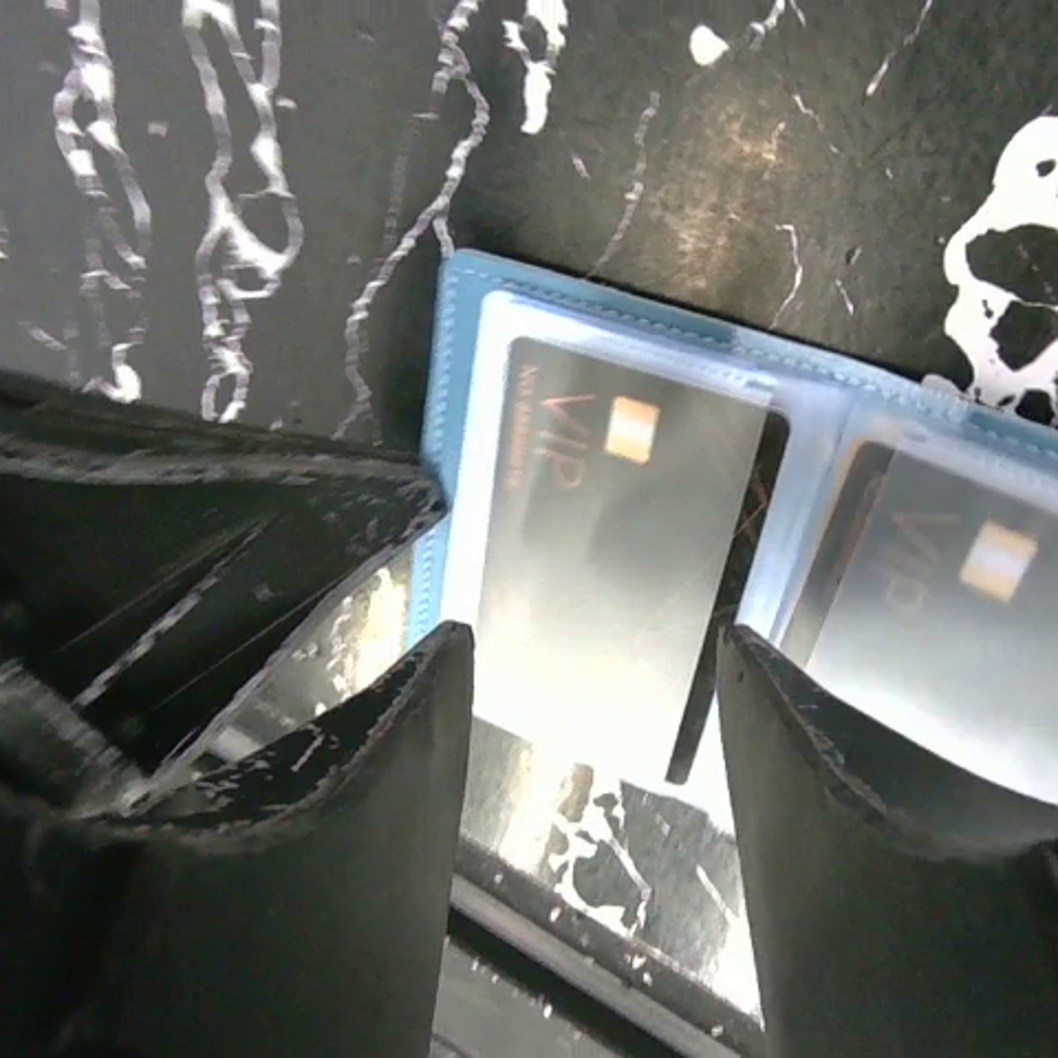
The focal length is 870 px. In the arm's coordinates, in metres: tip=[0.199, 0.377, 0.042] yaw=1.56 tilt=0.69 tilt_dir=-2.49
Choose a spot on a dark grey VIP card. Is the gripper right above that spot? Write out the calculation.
Dark grey VIP card: at (635, 479)
Where the gripper would land: (660, 594)
Offset right in the picture: about -0.005 m
Offset up in the picture: about 0.023 m
Picture right, in the arm's axes = (cos(yaw), sin(yaw)) = (cos(1.56), sin(1.56)) = (0.011, 1.000)
Picture up, in the arm's axes = (-sin(yaw), cos(yaw)) = (-1.000, 0.011)
Move = offset right * picture right + offset up * picture up = -0.005 * (0.011, 1.000) + 0.023 * (-1.000, 0.011) = (-0.023, -0.005) m
Target = tip + move = (0.199, 0.377) + (-0.023, -0.005) = (0.176, 0.372) m
Length of the move = sqrt((-0.023)^2 + (-0.005)^2) = 0.024 m
Lined up (within 0.02 m)? 0.024 >= 0.02, so no
